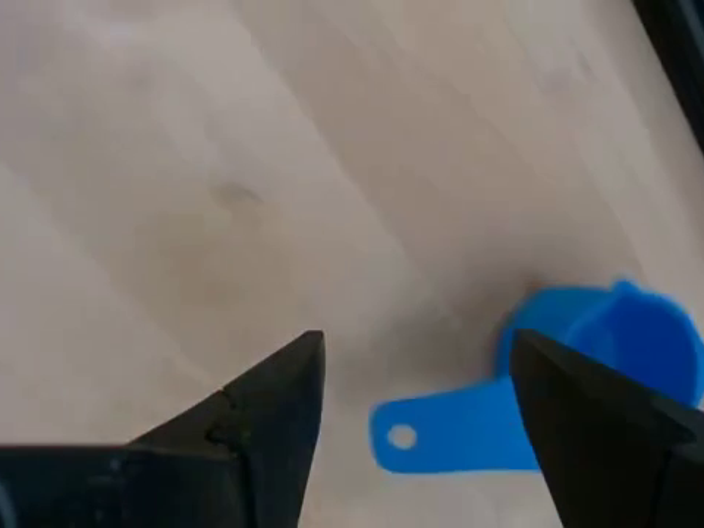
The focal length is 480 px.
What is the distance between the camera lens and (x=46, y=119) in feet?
0.531

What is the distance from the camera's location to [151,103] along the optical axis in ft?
0.557

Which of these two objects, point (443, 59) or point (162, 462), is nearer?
point (162, 462)

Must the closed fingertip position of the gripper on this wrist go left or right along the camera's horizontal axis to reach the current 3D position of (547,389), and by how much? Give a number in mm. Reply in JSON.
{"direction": "right", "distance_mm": 21}

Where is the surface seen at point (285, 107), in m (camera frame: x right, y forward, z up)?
(-0.025, 0.182, 0.059)

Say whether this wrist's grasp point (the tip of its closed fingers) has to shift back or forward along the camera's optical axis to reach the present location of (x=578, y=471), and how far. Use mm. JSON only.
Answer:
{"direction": "back", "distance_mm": 33}

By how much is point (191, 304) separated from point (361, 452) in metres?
0.097

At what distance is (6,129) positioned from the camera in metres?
0.159

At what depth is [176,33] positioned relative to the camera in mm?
169

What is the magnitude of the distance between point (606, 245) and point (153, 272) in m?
0.207

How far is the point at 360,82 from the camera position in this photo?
189 mm

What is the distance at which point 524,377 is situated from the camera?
95 millimetres

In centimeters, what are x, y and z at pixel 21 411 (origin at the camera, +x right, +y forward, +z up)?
(-11.6, 17.0, -5.2)

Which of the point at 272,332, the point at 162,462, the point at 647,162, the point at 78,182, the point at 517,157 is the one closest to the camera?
the point at 162,462

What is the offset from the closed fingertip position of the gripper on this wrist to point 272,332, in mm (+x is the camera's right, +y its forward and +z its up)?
(-46, 82, -8)

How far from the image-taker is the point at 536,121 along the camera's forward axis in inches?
8.36

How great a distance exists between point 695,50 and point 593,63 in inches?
2.01

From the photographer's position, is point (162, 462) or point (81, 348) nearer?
point (162, 462)

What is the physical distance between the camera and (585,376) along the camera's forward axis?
0.256ft

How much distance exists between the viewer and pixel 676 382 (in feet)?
0.647

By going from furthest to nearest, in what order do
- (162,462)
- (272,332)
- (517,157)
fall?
(517,157)
(272,332)
(162,462)

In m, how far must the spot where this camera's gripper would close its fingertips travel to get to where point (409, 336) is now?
0.100

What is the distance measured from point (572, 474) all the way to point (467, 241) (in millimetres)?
141

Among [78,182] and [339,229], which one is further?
[339,229]

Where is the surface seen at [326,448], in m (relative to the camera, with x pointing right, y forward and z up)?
(-0.011, 0.203, -0.079)

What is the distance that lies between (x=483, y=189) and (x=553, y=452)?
0.144 metres

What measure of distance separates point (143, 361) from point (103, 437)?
0.032 metres
